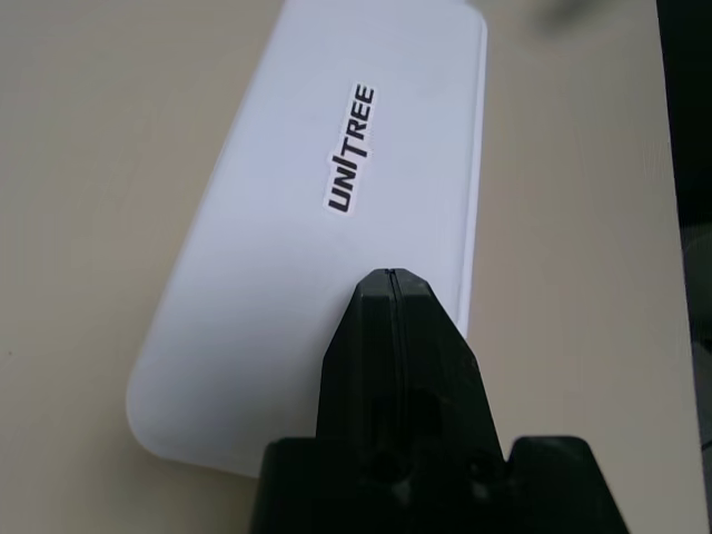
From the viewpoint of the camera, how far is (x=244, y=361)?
0.366 ft

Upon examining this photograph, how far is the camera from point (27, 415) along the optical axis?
122mm

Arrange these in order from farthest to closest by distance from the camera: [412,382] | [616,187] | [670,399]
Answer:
[616,187]
[670,399]
[412,382]

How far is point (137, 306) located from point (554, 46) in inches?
8.64

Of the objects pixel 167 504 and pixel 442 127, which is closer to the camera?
pixel 167 504

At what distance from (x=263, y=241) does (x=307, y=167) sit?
31mm

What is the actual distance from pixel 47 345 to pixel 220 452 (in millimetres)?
70

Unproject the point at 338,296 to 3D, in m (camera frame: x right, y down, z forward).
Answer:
(-0.005, 0.008, 0.123)

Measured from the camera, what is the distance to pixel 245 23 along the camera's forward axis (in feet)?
0.601

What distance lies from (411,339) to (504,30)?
19.4 centimetres

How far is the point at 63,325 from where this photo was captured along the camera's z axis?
0.132m

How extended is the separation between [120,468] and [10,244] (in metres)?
0.084

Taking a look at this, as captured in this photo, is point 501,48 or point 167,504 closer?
point 167,504

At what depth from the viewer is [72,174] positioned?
0.500ft

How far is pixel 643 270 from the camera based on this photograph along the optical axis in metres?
0.162

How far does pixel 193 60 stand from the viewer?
0.175 meters

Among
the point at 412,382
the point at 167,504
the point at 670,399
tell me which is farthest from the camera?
the point at 670,399

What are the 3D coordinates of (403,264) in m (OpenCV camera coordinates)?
(0.014, -0.001, 0.133)

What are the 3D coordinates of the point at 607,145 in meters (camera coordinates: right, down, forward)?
(0.108, -0.053, 0.188)

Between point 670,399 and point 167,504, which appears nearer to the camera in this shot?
point 167,504

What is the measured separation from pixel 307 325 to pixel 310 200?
1.59 inches

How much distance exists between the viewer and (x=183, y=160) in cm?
15.7

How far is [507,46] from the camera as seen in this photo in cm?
21.1
